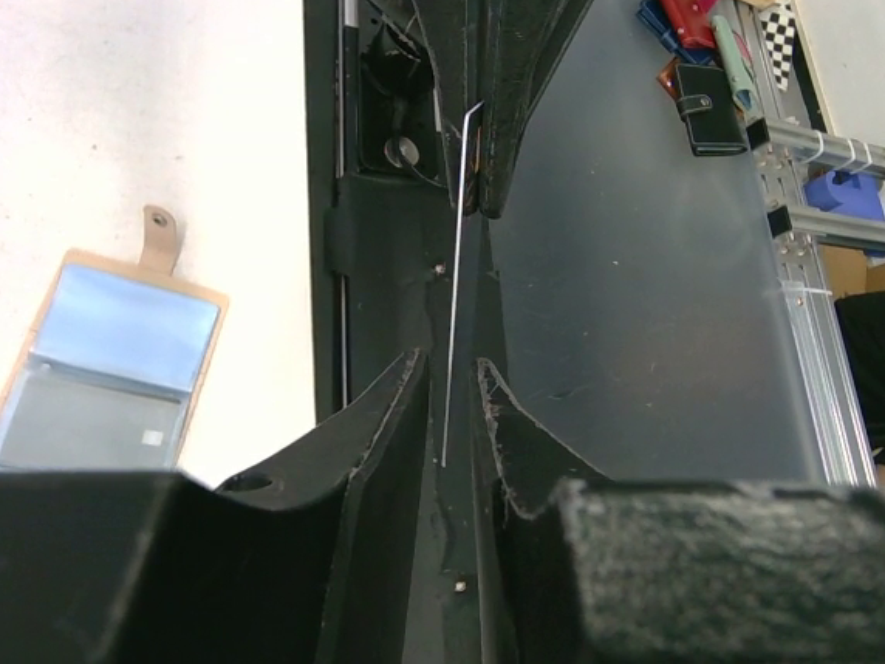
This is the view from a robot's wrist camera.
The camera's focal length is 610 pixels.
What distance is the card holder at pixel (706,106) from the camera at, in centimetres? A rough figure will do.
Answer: 68 centimetres.
